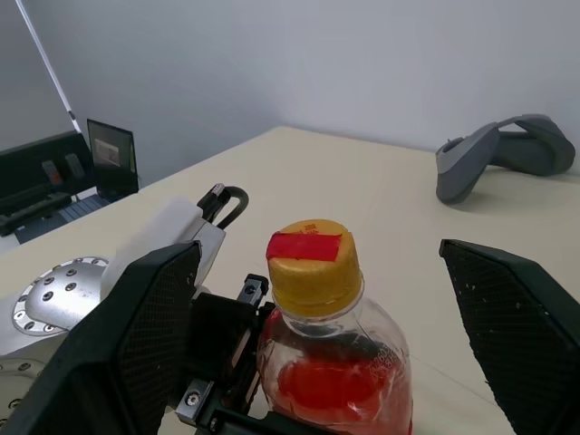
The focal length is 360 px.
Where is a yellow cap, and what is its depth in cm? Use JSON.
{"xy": [309, 287], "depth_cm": 10.7}
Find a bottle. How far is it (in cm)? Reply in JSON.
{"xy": [335, 367], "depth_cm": 12.4}
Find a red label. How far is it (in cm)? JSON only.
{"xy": [286, 245], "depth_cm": 11.5}
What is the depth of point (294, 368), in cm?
13.2
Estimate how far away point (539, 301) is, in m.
0.065
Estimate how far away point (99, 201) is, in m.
0.901
